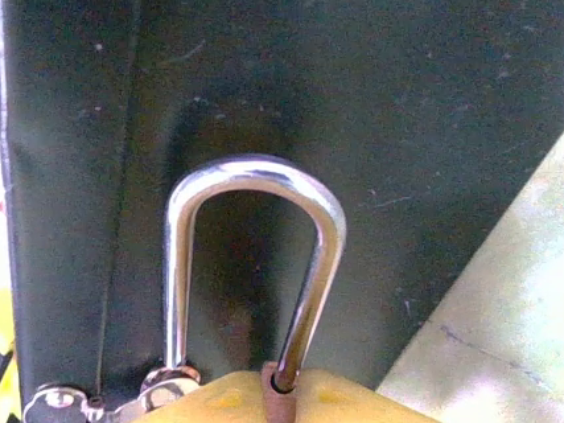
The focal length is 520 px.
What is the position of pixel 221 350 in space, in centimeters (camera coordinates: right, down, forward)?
(-1.2, 2.8, 10.6)

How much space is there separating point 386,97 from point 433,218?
2.9 cm

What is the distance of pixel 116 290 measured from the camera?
0.088 meters

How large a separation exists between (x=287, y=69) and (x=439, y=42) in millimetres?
22

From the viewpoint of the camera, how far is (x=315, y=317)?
82mm

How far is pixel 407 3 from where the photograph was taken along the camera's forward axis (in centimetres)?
6.9

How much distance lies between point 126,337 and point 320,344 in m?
0.044

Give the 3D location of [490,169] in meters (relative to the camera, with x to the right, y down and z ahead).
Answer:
(0.036, -0.007, 0.090)

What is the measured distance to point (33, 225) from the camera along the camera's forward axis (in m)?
0.075

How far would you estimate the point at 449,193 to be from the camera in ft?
0.304

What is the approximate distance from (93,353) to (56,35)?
62 mm

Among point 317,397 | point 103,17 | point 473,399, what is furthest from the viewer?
point 473,399

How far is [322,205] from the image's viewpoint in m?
0.070

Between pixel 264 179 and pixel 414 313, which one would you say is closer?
pixel 264 179

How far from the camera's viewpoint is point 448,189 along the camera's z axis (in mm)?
92

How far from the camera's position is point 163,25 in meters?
0.064

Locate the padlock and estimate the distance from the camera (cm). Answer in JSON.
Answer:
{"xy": [255, 176], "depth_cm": 6.7}

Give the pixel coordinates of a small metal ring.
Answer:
[168,384]

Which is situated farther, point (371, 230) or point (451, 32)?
point (371, 230)
